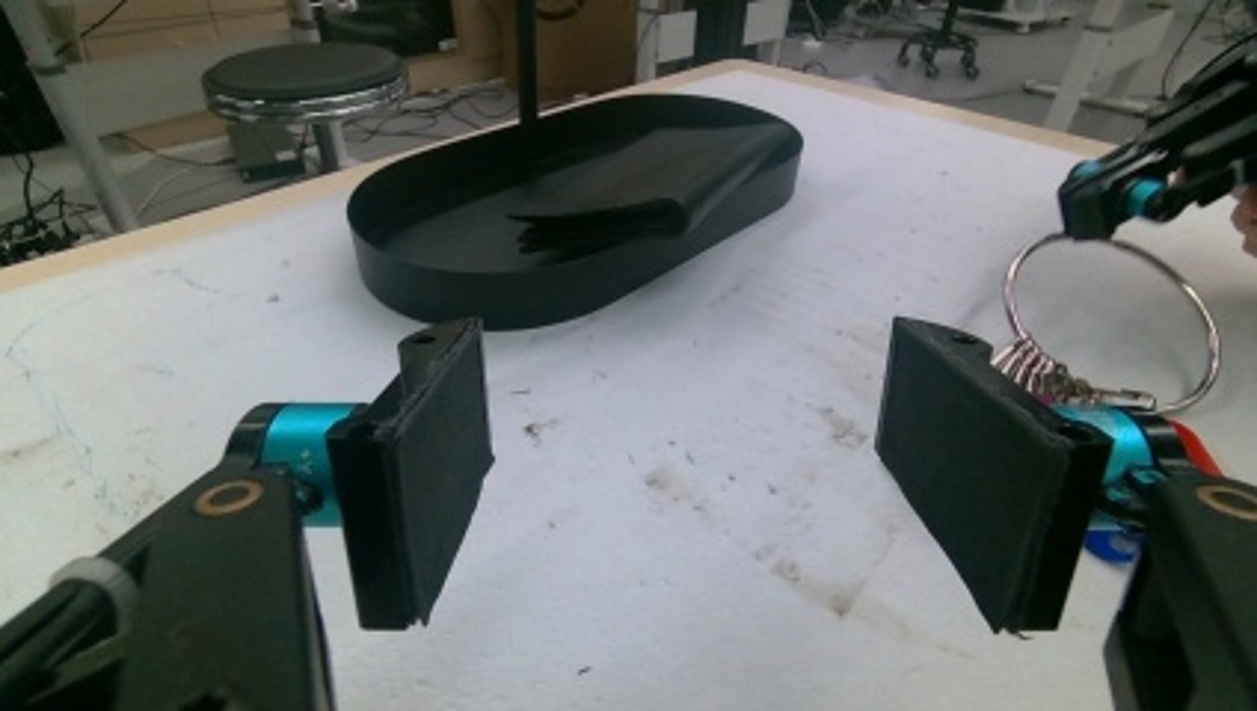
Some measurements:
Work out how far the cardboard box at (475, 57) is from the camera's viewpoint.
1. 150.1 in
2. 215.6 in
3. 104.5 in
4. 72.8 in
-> 3
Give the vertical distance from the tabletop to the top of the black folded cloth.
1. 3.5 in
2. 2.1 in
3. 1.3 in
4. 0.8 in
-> 2
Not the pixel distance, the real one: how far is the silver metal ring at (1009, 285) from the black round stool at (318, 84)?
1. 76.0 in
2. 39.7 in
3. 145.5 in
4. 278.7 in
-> 2
